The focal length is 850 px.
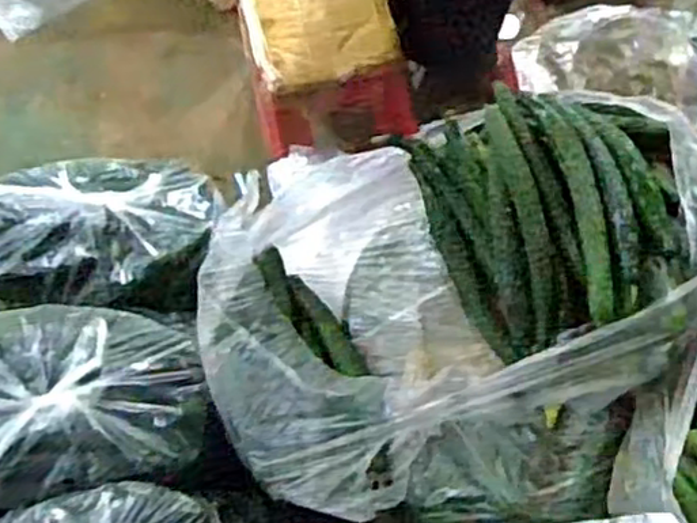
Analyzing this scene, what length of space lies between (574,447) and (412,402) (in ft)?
0.641

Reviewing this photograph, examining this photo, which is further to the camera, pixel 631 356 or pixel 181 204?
pixel 181 204

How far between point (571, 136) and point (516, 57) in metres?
0.665

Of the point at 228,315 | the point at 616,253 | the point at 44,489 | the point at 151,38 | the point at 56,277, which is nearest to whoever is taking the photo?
the point at 616,253

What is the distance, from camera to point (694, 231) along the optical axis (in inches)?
35.20

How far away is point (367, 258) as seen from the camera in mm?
1137

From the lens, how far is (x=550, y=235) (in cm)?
93.7

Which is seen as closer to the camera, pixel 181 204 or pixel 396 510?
pixel 396 510

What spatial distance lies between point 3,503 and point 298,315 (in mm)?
387

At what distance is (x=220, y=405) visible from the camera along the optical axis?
1065 mm

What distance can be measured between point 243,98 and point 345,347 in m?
0.691

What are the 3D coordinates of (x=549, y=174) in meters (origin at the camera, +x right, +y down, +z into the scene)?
(0.229, -0.097, 0.946)

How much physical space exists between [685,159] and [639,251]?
0.397 ft

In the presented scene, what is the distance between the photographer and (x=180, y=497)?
3.304 ft

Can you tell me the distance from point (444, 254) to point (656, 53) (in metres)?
0.768

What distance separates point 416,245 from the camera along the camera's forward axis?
1.104 m

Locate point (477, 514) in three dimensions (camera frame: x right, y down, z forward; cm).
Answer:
(15.2, 29.4, 95.9)

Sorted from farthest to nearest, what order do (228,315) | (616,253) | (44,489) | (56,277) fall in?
1. (56,277)
2. (228,315)
3. (44,489)
4. (616,253)

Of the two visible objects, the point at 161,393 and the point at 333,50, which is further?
the point at 333,50

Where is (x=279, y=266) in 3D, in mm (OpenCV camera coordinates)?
(-83, 10, 1135)

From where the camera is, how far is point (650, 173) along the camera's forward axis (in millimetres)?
934

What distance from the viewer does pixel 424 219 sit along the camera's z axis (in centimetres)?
111.5

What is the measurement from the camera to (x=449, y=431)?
99.3 cm
